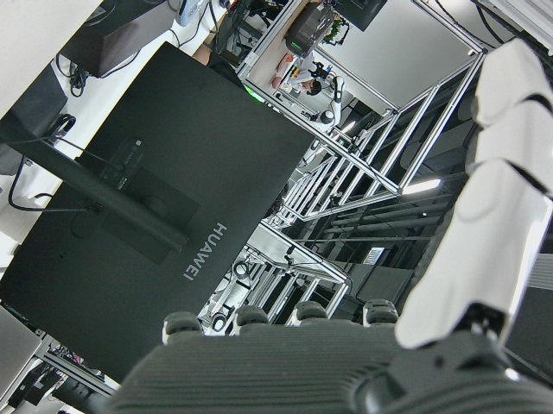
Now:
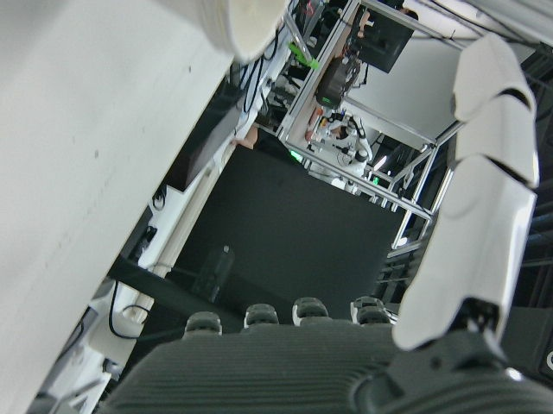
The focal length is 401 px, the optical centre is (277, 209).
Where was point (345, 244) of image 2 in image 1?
[254, 154]
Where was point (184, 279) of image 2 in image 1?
[94, 165]
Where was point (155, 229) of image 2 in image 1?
[73, 118]
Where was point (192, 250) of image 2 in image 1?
[104, 139]
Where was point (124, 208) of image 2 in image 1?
[14, 59]
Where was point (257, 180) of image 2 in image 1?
[179, 80]
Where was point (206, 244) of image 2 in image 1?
[120, 135]
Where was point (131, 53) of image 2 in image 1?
out of view
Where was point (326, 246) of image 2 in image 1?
[236, 153]
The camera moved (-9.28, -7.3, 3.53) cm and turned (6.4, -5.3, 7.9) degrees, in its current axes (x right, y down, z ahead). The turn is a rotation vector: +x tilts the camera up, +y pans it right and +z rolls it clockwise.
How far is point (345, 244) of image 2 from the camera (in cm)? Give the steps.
Same point in image 1: (254, 154)
Lens distortion: small
Corrected for the turn = (254, 154) rotated by (-6.4, 5.3, -7.9) degrees = (287, 200)
Disparity in x = 287 - 345 = -58 px
Pixels from centre = 287 - 277 = 10 px
Depth = (focal length * move right - pixels from centre * move ahead) / disparity = (401 * (-9.28) - 10 * 3.53) / (-58) = (-3721.28 - 35.3) / (-58) = -3756.58 / (-58) = 64.8 cm
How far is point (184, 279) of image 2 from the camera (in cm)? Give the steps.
Same point in image 1: (94, 165)
Lens distortion: small
Corrected for the turn = (94, 165) rotated by (-6.4, 5.3, -7.9) degrees = (136, 233)
Disparity in x = 136 - 184 = -48 px
Pixels from centre = 136 - 277 = -141 px
Depth = (focal length * move right - pixels from centre * move ahead) / disparity = (401 * (-9.28) - (-141) * 3.53) / (-48) = (-3721.28 - (-497.73)) / (-48) = -3223.55 / (-48) = 67.2 cm
